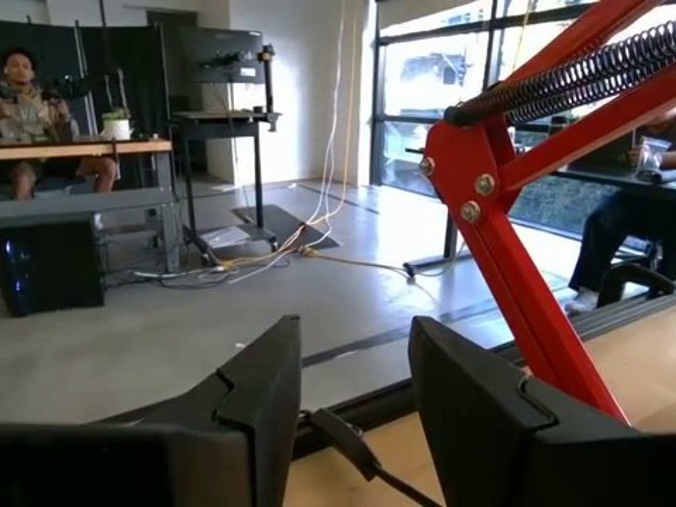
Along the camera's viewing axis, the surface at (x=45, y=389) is 1823mm out.
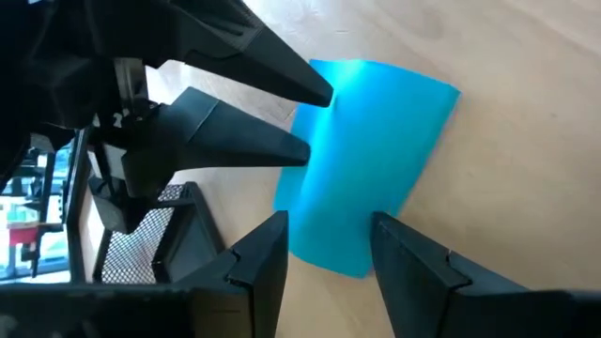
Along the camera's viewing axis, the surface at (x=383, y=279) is 89mm out.
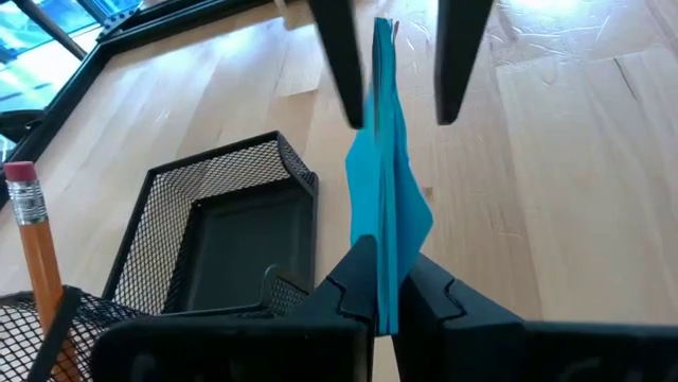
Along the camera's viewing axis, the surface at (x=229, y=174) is 258mm out.
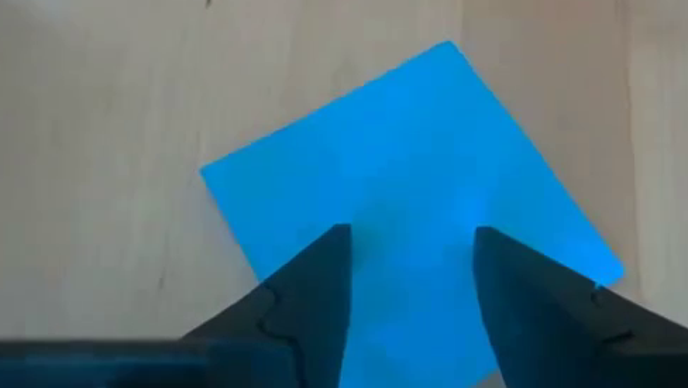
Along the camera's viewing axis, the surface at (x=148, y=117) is 104mm out.
